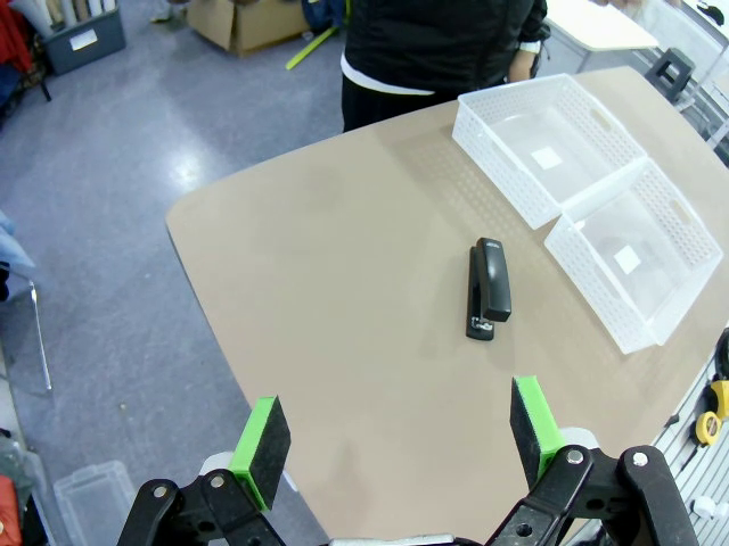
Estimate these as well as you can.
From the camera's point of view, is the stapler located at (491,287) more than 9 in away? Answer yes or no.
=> Yes
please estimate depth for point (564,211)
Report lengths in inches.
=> 18.4 in from the camera.
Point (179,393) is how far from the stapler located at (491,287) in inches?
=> They're about 44.5 in apart.
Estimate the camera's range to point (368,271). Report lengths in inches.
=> Looks like 18.8 in.
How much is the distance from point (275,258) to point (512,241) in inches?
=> About 12.1 in, straight-line.
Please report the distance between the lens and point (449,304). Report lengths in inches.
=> It's 18.6 in away.
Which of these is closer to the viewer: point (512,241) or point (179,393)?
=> Closer: point (512,241)
